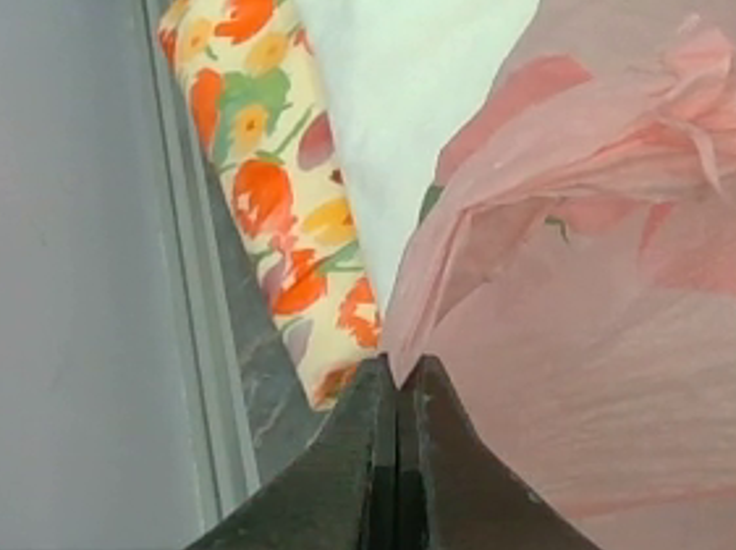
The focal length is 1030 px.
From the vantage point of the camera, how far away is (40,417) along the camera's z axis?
0.510 m

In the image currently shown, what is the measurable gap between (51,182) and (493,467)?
0.528m

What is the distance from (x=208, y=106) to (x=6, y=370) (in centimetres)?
16.4

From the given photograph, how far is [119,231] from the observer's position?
61.6 centimetres

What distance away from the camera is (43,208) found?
1.880 feet

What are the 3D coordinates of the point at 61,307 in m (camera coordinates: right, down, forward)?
(-0.162, 0.017, 0.553)

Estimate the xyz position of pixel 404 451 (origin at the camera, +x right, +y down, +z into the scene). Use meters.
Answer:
(0.004, 0.018, 0.107)

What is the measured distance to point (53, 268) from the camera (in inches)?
22.00

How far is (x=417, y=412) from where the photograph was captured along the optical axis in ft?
0.390

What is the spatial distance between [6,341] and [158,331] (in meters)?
0.108

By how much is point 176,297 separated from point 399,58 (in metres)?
0.235

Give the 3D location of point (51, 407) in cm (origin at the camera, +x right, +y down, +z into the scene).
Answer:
(-15.7, 6.5, 51.7)

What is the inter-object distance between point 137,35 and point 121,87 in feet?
0.153

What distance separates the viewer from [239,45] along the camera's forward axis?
0.532m

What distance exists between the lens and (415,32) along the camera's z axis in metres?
0.436

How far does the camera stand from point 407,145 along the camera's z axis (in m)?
0.438

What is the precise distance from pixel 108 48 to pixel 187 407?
25.6 centimetres

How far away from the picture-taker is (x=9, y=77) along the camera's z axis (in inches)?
23.48
